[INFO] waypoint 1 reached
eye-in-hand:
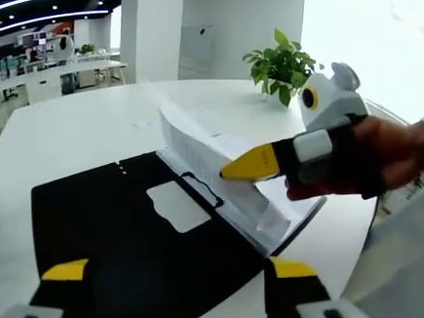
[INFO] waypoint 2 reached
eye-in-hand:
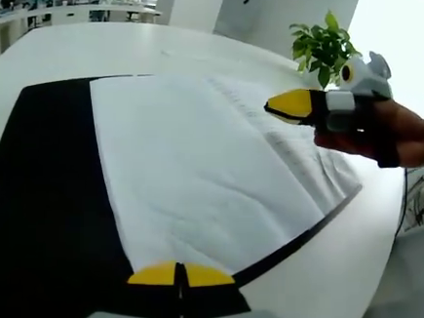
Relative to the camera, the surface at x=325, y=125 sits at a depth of 204 mm.
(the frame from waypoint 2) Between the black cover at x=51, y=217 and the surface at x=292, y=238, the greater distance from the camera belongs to the surface at x=292, y=238.
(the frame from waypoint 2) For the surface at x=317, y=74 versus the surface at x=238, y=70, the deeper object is the surface at x=317, y=74.
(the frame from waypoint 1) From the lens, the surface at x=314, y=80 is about 195 mm away.
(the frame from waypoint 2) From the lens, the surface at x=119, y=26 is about 657 mm away.
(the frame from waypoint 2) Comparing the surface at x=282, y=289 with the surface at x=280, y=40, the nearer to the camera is the surface at x=282, y=289.
